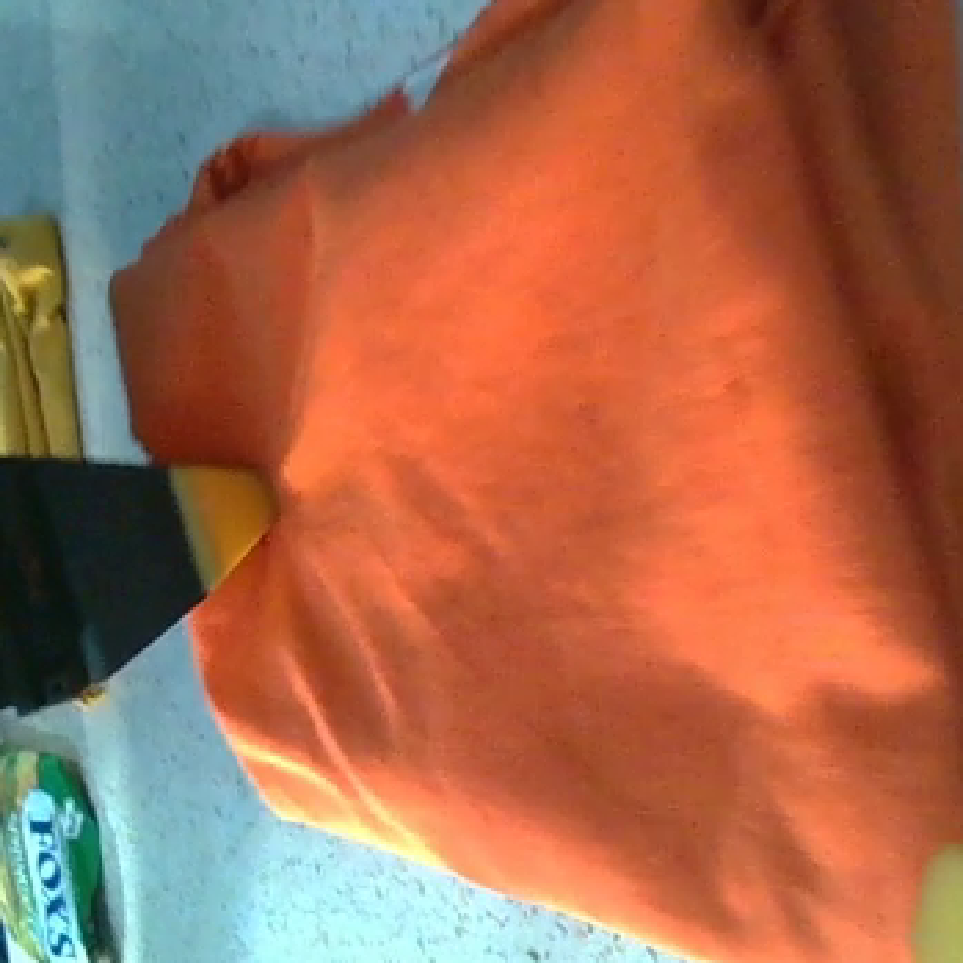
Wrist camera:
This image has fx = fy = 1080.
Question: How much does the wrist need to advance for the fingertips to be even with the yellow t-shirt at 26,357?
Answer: 39.0 centimetres or so.

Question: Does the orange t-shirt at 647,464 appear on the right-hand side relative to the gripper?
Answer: yes

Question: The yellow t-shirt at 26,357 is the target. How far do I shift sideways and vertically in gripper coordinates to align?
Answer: You'd move 15.8 centimetres to the left and 8.2 centimetres down.

